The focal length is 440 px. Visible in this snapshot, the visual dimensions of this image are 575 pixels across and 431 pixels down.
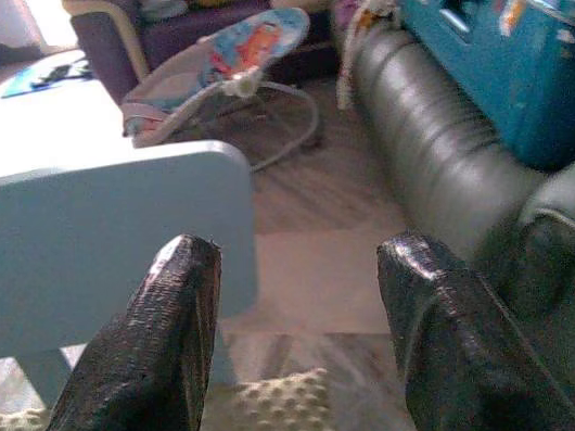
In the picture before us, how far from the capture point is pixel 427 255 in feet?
0.273

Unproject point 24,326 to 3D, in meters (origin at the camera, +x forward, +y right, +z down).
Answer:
(0.433, -0.266, 0.112)

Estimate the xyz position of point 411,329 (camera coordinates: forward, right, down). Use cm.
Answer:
(8.2, 2.3, 2.1)

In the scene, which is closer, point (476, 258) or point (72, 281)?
point (72, 281)

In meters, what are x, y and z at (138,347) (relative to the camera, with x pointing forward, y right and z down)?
(0.060, -0.020, 0.018)

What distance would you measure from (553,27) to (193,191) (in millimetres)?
402

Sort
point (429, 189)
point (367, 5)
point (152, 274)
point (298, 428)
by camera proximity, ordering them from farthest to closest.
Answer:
1. point (367, 5)
2. point (429, 189)
3. point (298, 428)
4. point (152, 274)

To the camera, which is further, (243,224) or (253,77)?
(253,77)

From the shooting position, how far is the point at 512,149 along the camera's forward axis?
583 millimetres

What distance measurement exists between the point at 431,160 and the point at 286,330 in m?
0.477

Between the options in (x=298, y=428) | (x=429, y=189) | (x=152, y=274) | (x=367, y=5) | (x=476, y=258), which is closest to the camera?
(x=152, y=274)

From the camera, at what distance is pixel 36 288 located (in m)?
0.411

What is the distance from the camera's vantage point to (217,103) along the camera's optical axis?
1273mm

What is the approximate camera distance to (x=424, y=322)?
7.6cm

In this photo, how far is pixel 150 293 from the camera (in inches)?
2.74

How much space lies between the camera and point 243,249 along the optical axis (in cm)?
41.1

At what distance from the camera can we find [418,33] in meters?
0.877

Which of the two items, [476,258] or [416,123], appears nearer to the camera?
[476,258]

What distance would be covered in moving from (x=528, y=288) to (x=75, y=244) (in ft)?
1.630

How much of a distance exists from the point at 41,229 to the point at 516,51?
55.4cm

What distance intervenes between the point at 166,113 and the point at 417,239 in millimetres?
1412

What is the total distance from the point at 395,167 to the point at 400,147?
0.058m

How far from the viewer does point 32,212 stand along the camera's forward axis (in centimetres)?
37.2
